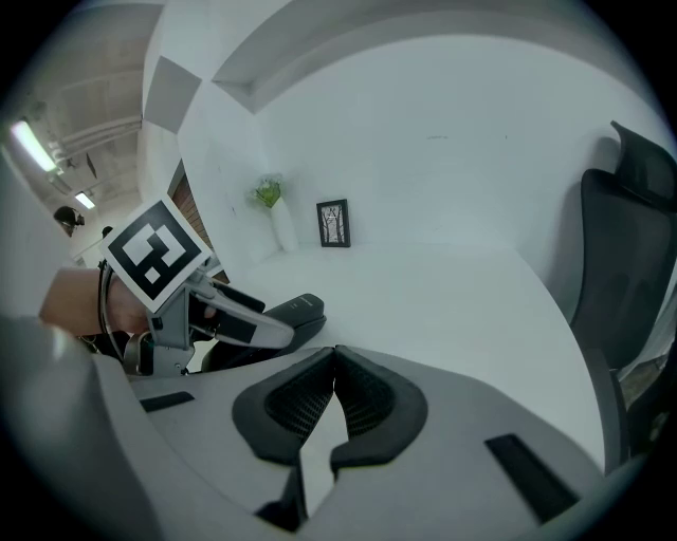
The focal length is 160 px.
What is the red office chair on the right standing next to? The chair on the right is black, not red, and it stands beside the white table.
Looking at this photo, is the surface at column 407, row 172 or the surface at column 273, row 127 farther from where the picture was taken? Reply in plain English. The farther one is the surface at column 273, row 127.
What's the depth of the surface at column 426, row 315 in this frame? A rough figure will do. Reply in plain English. About 9 inches.
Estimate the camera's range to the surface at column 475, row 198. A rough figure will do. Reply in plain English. About 12 inches.
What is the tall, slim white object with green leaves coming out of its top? It is a white vase holding a green plant.
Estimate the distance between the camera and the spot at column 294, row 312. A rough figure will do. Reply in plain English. Close to 8 inches.
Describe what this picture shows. A fisheye view over a gripper's dark jaws shows a white table with a framed picture and a vase of greenery at the back, a black chair on the right, and a hand with another gripper device bearing a square black-and-white marker on the left.
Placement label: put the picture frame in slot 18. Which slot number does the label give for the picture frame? The label gives slot 18 for the picture frame.
